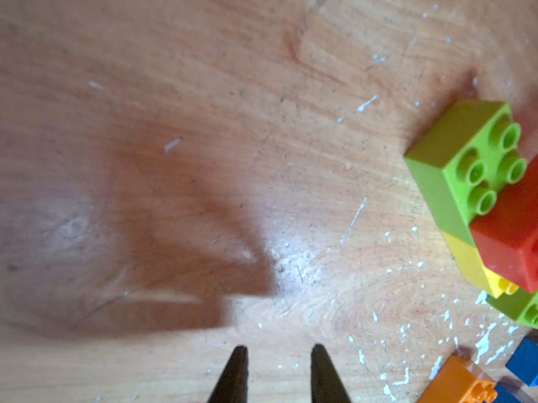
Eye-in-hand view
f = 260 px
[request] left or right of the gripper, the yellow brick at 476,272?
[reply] Right, that's it.
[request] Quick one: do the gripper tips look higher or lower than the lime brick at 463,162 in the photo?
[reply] The gripper tips are lower in the photo.
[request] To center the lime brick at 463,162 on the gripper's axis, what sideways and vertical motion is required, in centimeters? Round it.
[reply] It's 7cm right and 6cm up.
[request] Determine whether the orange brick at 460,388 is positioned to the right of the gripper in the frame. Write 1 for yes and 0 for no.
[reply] 1
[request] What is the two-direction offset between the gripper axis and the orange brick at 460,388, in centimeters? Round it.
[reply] Move the gripper 12cm right and 9cm down.
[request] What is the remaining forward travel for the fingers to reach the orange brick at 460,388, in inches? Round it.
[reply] 2in in the pointing direction.
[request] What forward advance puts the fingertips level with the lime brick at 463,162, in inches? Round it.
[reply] Looks like 1in.
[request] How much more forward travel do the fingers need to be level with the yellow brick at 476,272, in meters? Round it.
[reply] Approximately 0.05m.
